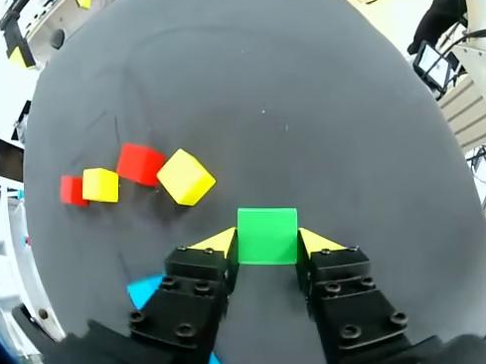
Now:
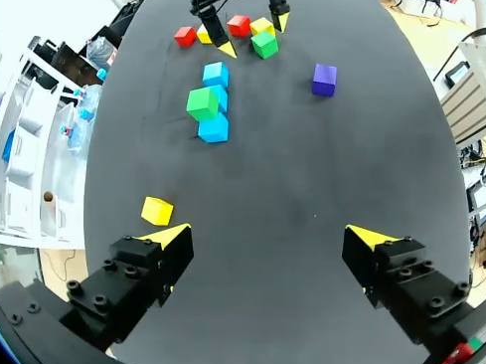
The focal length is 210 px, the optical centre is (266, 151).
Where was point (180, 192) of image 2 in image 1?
out of view
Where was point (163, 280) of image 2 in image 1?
on the gripper
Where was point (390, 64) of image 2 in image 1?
[425, 170]
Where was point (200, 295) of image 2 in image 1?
out of view
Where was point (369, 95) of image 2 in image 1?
[405, 254]
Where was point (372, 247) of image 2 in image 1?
on the gripper
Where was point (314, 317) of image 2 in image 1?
out of view
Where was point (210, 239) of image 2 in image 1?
out of view
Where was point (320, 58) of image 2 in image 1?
[318, 213]
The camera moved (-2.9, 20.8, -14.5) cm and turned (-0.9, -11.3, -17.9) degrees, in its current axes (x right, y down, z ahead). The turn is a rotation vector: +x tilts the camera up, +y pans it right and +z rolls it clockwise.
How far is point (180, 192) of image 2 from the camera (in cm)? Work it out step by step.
In image 1: out of view, so can't triangulate
Depth ≈ 27.3 cm
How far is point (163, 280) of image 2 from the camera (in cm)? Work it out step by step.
In image 1: it moves with the camera, so can't triangulate
Depth ≈ 6.7 cm
